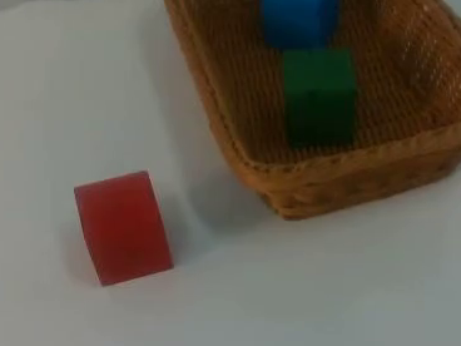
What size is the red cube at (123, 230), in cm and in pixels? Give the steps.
True size ≈ 6.6 cm
Edge pixels: (110, 179), (136, 277)
Apparent size = sqrt((136 - 110)^2 + (277 - 179)^2) = 101 px
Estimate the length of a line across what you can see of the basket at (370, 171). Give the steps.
True size ≈ 19.8 cm
Edge pixels: (202, 104), (451, 13)
Apparent size = sqrt((451 - 202)^2 + (104 - 13)^2) = 265 px
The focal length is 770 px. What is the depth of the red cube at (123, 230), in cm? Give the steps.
Distance from the camera = focal length * true size / apparent size = 770 * 6.6 / 101 = 50.3 cm
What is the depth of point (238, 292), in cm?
49.8
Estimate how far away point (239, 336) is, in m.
0.476
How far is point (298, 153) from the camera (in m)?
0.559
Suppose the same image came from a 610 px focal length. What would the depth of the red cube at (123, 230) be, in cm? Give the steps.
Distance from the camera = focal length * true size / apparent size = 610 * 6.6 / 101 = 39.9 cm
